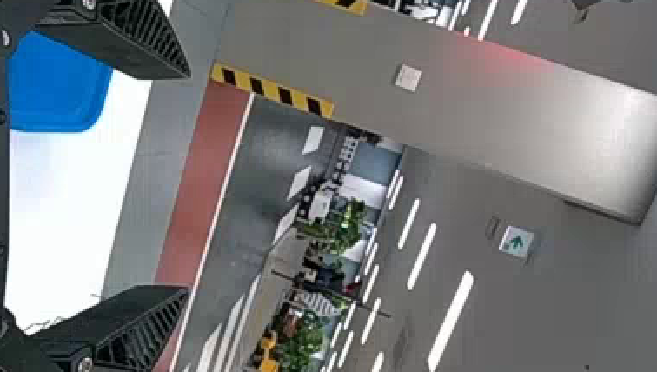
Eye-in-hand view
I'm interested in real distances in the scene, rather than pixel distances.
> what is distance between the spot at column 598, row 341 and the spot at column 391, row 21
I get 2159 mm.
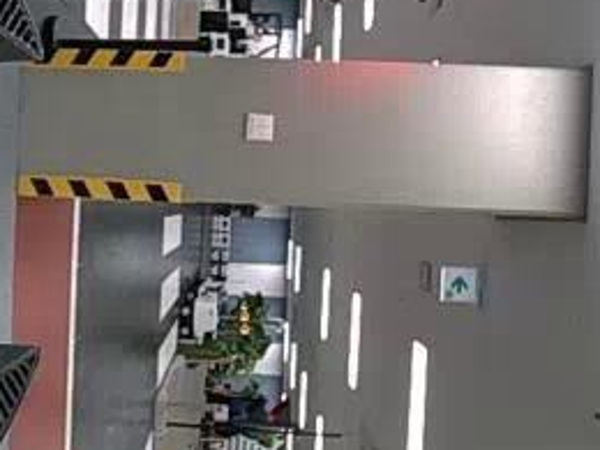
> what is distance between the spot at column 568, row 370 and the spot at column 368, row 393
I get 3773 mm.
